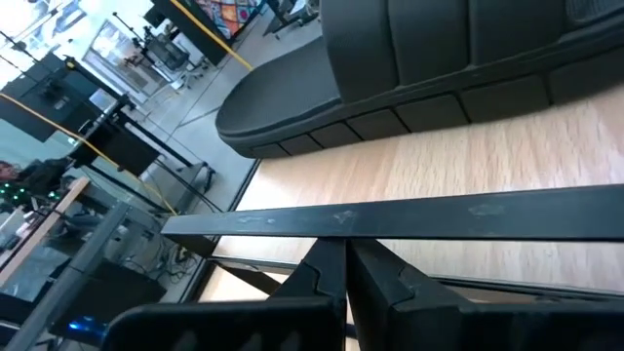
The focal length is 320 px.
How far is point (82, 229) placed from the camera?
2426 mm

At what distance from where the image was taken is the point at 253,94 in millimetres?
223

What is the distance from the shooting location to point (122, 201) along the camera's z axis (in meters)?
2.537

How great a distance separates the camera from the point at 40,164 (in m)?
2.419

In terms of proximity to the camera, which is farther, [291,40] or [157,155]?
[291,40]

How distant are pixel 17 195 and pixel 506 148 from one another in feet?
10.067

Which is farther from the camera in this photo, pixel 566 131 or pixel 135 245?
pixel 135 245

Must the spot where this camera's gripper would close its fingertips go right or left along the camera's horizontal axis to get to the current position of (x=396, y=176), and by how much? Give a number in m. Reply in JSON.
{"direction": "right", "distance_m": 0.025}

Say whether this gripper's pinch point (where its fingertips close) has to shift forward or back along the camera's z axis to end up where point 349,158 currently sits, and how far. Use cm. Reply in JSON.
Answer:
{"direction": "forward", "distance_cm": 5.5}

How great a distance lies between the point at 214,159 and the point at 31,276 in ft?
5.709

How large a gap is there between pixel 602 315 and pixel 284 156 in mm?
177

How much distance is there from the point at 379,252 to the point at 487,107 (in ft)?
0.249

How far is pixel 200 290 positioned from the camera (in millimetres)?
444

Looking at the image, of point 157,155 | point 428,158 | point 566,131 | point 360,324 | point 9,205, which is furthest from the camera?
point 157,155

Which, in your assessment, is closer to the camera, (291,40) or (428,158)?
(428,158)

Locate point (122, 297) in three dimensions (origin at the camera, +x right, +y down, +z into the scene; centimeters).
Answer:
(-130.5, 80.6, 212.2)

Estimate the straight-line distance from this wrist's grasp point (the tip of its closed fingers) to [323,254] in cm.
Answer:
3.0

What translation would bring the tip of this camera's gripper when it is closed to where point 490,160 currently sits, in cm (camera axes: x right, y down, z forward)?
(5.5, -2.6, 0.6)

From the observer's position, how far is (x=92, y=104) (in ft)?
7.733

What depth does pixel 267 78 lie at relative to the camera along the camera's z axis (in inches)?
8.76

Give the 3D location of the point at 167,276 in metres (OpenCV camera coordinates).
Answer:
(-1.101, 0.727, 2.345)

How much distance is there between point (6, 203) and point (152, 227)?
97.4 centimetres

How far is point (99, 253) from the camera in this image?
88.18 inches

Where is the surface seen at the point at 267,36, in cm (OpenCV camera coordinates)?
(-74.0, -224.2, 494.9)

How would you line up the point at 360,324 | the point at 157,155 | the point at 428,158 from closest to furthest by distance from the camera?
the point at 360,324
the point at 428,158
the point at 157,155

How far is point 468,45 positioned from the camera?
10.5cm

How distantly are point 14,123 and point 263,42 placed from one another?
3544 millimetres
